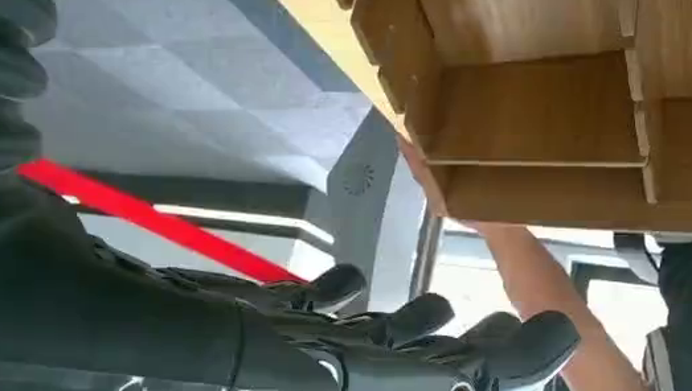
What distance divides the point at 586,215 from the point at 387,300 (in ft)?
4.091

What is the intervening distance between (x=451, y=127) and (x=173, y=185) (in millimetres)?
4217

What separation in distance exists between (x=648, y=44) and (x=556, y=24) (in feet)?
0.158

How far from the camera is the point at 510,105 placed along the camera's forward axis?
0.836 feet

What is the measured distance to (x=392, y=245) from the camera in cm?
147.9

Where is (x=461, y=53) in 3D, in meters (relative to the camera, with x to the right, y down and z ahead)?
(0.056, -0.068, 0.268)

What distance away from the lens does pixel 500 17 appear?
242 mm

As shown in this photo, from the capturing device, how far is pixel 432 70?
265mm

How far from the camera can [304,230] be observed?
378.9 centimetres

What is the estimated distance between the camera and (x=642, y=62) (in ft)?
0.598

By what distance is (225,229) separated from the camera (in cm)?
400.1

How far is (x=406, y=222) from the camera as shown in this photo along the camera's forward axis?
1.535 m

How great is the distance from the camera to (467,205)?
0.913 ft

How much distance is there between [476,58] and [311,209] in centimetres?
355.9

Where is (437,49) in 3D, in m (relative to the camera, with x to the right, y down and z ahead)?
(0.044, -0.070, 0.268)

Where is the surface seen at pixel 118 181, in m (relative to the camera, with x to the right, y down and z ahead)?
(-1.700, -0.110, 4.617)

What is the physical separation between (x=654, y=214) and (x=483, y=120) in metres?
0.085

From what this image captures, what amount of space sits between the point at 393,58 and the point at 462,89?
0.052 meters
